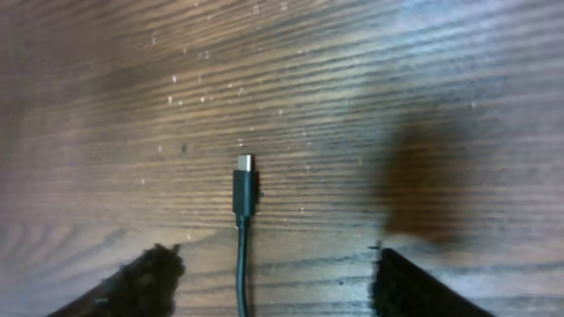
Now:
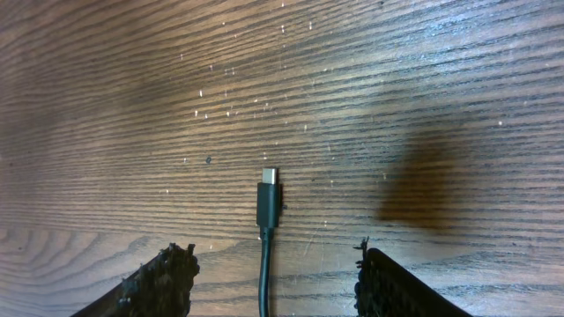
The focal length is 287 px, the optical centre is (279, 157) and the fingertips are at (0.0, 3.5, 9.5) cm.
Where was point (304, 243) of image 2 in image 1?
[281, 231]
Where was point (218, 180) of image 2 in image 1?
[195, 168]
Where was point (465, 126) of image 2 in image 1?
[439, 108]
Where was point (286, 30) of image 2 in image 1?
[260, 11]
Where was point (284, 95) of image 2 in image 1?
[258, 79]
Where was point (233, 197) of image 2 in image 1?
[209, 186]
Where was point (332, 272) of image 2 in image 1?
[310, 259]
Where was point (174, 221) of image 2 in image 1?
[151, 212]
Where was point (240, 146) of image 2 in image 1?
[215, 133]
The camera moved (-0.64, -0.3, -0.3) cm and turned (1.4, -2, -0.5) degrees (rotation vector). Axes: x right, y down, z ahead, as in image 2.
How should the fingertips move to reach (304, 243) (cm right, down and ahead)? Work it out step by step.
Match in image 1: (281, 231)
Lens distortion: small
Corrected for the turn = (281, 231) rotated by (-1.4, 2, 0.5) degrees = (290, 239)
Shift in x = 290 - 304 = -14 px
Pixels from centre = 290 - 279 = 11 px
Depth = (focal length * move right - pixels from centre * move ahead) / shift = (287 * (-0.64) - 11 * (-0.3)) / (-14) = (-183.68 - (-3.3)) / (-14) = -180.38 / (-14) = 12.9 cm
Right of the camera = (x - centre x) * depth / focal length = (304 - 279) * 12.9 / 287 = 1.1 cm
Down from the camera = (y - centre y) * depth / focal length = (243 - 157) * 12.9 / 287 = 3.9 cm
Offset = (right, down, depth) - fingertips = (1.1, 3.9, 12.9) - (0.0, 3.5, 9.5) = (1.1, 0.4, 3.4) cm
Would closing now pinch that exact spot? no
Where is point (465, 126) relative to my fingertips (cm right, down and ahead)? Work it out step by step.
Match in image 1: (439, 108)
Lens distortion: small, but the parallax is too slight for a reliable depth
Depth by eye ≈ 10.2 cm
Right of the camera = (x - centre x) * depth / focal length = (465 - 279) * 10.2 / 287 = 6.6 cm
Down from the camera = (y - centre y) * depth / focal length = (126 - 157) * 10.2 / 287 = -1.1 cm
Offset = (right, down, depth) - fingertips = (6.6, -1.1, 10.2) - (0.0, 3.5, 9.5) = (6.6, -4.6, 0.7) cm
Would closing now pinch that exact spot? no
